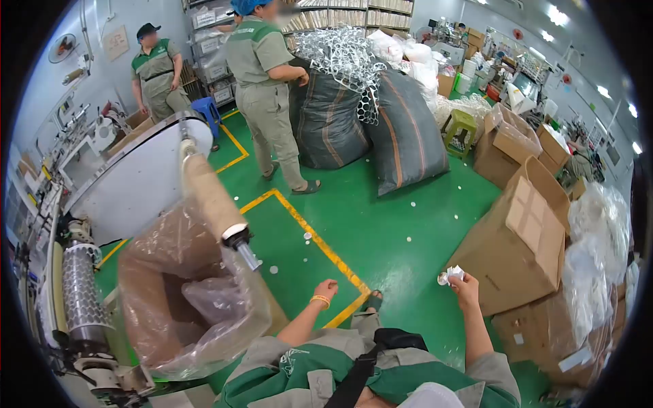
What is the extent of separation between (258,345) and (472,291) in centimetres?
48.6

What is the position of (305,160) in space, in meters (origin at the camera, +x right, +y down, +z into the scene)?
(-0.197, -0.397, 1.796)

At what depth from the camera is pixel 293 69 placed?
87.9 cm

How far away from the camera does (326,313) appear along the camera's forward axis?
1209 millimetres

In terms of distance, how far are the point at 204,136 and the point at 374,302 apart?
4.102 feet

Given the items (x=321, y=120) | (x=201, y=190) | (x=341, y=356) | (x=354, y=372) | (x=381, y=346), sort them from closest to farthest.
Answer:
(x=354, y=372) → (x=341, y=356) → (x=381, y=346) → (x=201, y=190) → (x=321, y=120)

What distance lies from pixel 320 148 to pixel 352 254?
841 millimetres

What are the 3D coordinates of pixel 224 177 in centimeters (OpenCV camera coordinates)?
(-96.0, -26.3, 177.8)

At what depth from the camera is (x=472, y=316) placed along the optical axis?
1.126 feet

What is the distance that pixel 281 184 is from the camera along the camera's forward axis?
69.75 inches

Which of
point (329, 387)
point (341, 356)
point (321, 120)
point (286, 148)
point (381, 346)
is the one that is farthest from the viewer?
point (321, 120)

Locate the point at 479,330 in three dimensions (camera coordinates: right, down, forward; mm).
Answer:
(332, 274, 308)

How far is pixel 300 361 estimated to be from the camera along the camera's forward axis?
197mm

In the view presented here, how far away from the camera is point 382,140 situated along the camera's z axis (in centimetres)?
162.4

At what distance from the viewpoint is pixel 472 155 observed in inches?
83.86

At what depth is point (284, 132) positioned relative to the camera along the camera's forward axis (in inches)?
47.94

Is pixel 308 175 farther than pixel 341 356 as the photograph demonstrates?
Yes

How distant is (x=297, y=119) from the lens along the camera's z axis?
1.484 meters

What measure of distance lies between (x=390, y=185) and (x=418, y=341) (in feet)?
4.058

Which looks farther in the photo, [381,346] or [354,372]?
[381,346]

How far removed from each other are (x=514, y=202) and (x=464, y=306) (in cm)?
86.0

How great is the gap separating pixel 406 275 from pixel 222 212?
127.2 centimetres

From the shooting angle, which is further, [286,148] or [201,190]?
[286,148]
